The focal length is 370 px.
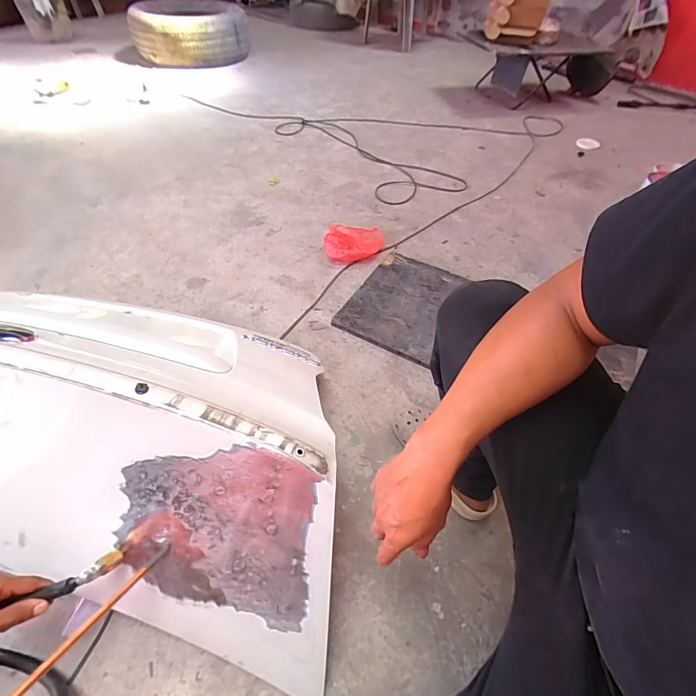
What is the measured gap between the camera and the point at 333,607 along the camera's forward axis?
61.6cm

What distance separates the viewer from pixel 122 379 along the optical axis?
1.722ft

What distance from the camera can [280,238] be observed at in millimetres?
1224

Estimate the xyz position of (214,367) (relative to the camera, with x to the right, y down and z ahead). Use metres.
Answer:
(-0.225, 0.033, 0.634)

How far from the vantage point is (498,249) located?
1.29 metres

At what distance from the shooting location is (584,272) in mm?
331

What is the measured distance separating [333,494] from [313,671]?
252mm

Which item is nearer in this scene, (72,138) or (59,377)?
(59,377)

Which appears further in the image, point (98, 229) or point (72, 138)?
point (72, 138)

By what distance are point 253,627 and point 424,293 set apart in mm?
868

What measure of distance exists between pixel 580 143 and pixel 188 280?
211.1 cm

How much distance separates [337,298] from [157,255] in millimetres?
548

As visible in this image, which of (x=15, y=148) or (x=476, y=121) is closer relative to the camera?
(x=15, y=148)

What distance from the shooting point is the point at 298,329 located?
985mm

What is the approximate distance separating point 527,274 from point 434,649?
40.89 inches

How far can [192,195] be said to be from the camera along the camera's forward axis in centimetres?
128.2

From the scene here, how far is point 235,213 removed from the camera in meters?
1.28

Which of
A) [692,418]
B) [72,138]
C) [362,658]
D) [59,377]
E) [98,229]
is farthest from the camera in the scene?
[72,138]

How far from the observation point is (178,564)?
528 millimetres

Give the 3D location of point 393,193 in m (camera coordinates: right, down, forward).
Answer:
(0.184, -0.622, 1.494)

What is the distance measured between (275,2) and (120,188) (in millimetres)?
1464

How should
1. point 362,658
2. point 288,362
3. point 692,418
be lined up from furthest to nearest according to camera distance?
point 288,362, point 362,658, point 692,418

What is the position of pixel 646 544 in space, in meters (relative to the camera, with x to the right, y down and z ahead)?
(0.201, 0.132, 0.251)
